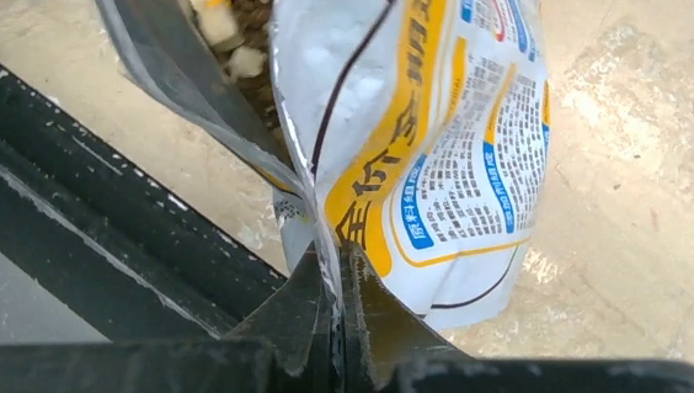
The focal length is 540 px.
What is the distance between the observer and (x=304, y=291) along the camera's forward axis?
0.341 ft

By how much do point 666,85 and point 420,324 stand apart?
382 mm

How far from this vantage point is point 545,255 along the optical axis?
38.6 centimetres

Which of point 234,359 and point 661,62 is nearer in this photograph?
point 234,359

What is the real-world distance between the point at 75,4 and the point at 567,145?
0.385 m

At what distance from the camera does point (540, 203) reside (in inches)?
15.22

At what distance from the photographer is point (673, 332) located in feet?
1.255

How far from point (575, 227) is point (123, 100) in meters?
0.347

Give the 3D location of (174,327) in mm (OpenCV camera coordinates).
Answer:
(-126, 95, 388)

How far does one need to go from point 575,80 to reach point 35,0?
0.412 metres

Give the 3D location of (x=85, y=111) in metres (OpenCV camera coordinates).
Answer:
(-0.198, -0.064, 0.401)

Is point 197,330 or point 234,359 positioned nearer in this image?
point 234,359

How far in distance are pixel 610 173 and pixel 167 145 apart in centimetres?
32.6

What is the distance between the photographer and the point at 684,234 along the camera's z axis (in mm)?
383

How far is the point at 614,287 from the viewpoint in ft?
1.261

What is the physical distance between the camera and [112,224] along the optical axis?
395mm

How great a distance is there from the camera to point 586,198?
386mm

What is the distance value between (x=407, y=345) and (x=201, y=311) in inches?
13.22

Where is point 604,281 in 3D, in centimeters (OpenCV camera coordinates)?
(18.5, 6.1, 38.5)

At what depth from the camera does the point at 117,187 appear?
1.300 ft
